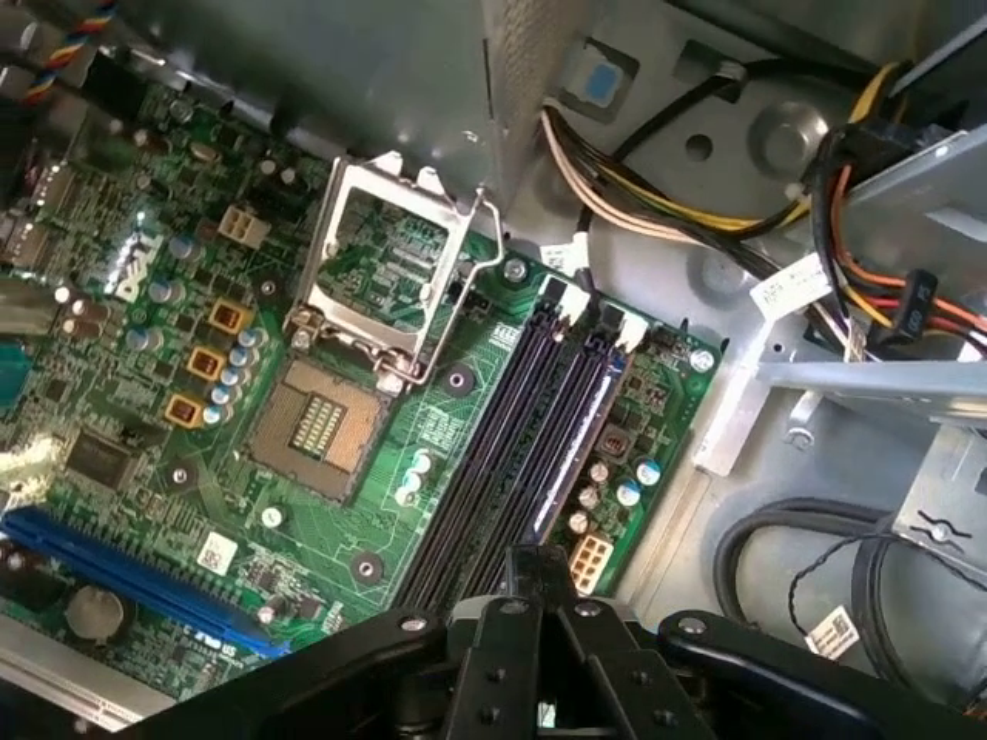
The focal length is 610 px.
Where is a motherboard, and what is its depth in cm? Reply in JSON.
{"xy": [296, 400], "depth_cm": 21.5}
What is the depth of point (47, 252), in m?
0.216
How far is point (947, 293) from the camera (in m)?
0.194
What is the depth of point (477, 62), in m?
0.107
